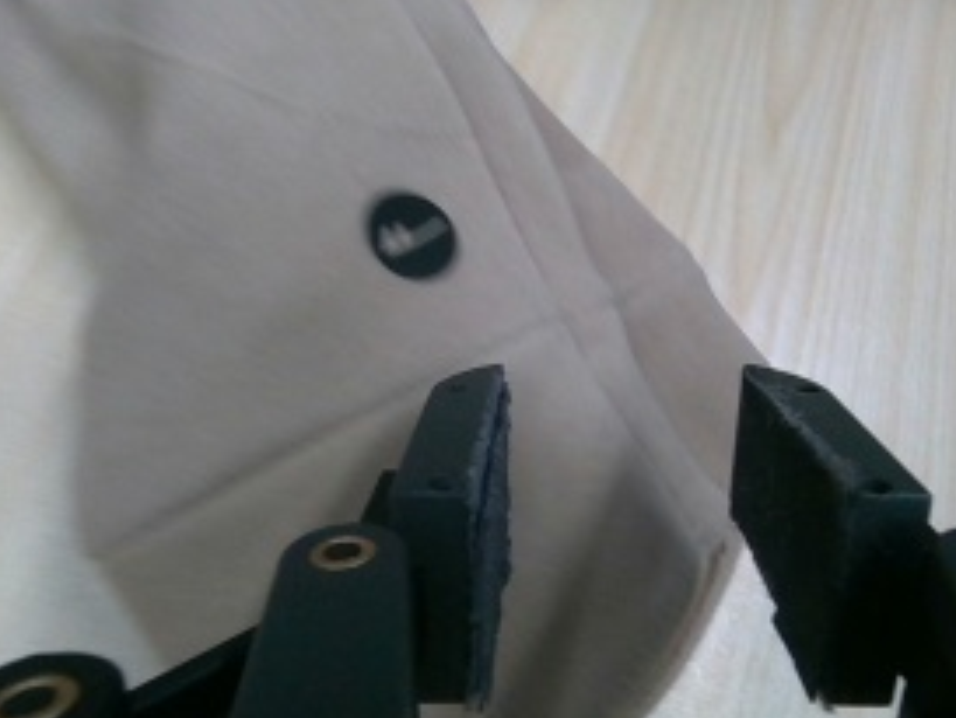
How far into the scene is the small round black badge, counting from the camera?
~0.15 meters
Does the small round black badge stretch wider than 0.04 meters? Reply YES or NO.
NO
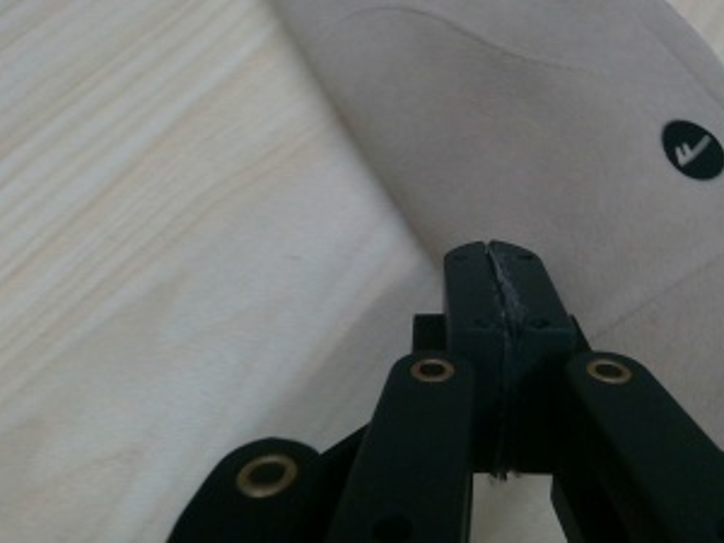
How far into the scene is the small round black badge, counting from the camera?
~0.11 meters
